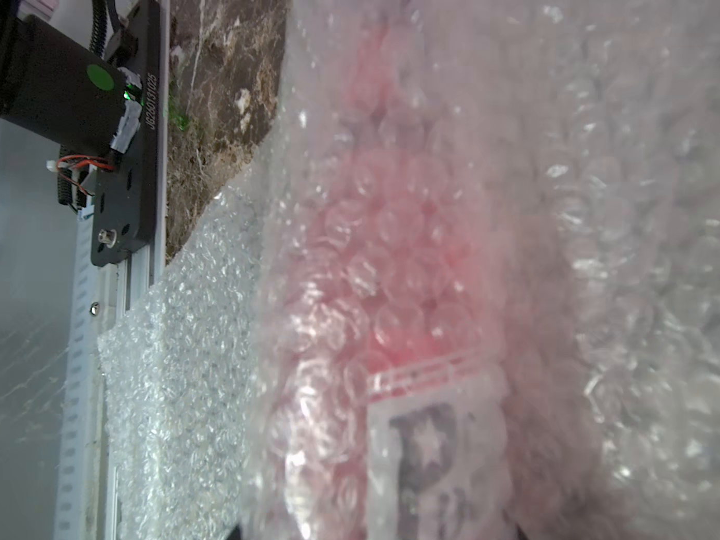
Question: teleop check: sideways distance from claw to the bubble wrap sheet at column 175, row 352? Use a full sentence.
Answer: Compared with the fingertips, the bubble wrap sheet at column 175, row 352 sits off to the side by 11.3 cm to the left.

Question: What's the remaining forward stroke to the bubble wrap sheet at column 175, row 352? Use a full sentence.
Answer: Looking down the gripper's axis, the fingertips are behind the bubble wrap sheet at column 175, row 352 by 10.4 cm.

